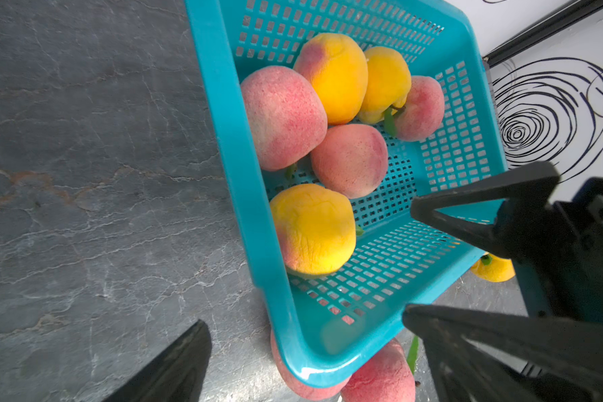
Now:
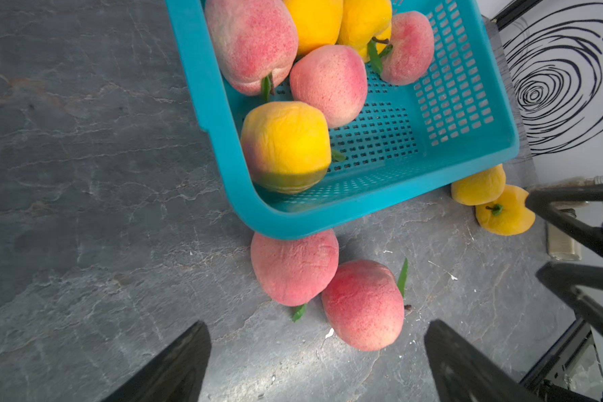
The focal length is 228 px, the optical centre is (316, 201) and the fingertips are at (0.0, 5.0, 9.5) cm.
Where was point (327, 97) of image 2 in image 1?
[351, 180]
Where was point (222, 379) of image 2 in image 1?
out of view
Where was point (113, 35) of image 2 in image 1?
[128, 110]
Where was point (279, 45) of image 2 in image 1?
[312, 141]
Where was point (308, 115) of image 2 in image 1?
[338, 208]
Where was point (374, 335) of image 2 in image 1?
out of view
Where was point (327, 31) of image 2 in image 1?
[351, 108]
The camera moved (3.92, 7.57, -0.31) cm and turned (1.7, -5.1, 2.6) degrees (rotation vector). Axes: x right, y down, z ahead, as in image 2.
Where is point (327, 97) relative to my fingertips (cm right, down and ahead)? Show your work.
Match in image 1: (351, 180)
Lens distortion: small
Without the rotation = (351, 180) rotated by (-1.7, 5.1, -2.6) degrees = (371, 184)
Shift in y = 184 - 97 = 87 px
Pixels from centre = 184 - 201 = -17 px
Depth = (focal length * move down - pixels from centre * move ahead) / shift = (228 * 7.57 - (-17) * (-0.31)) / 87 = (1725.96 - 5.27) / 87 = 1720.69 / 87 = 19.8 cm
Right of the camera: about 0.9 cm
Down from the camera: about -8.5 cm
From the fingertips = (right, down, depth) - fingertips = (0.9, -8.5, 19.8) - (0.0, 5.0, 9.5) = (0.9, -13.5, 10.3) cm
Would closing now pinch that exact spot? no
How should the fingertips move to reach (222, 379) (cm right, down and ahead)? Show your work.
Match in image 1: out of view, so can't triangulate
Depth by eye: about 18.4 cm
Right of the camera: about -7.6 cm
Down from the camera: about 13.5 cm
From the fingertips = (right, down, depth) - fingertips = (-7.6, 13.5, 18.4) - (0.0, 5.0, 9.5) = (-7.6, 8.5, 8.9) cm
Would closing now pinch that exact spot? no
